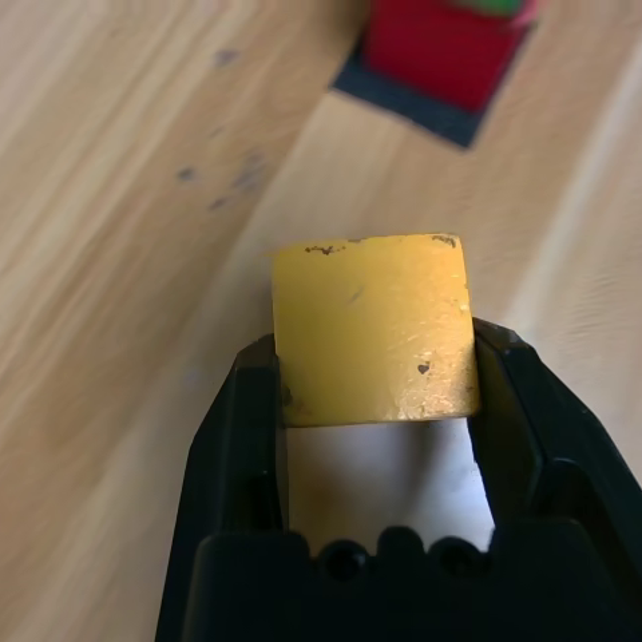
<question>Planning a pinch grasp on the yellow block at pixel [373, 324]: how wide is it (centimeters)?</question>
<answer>Approximately 4.0 centimeters.</answer>
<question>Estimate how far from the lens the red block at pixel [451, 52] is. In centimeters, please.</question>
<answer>Approximately 15.1 centimeters.</answer>
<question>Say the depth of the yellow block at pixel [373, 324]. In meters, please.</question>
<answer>Approximately 0.109 meters.</answer>
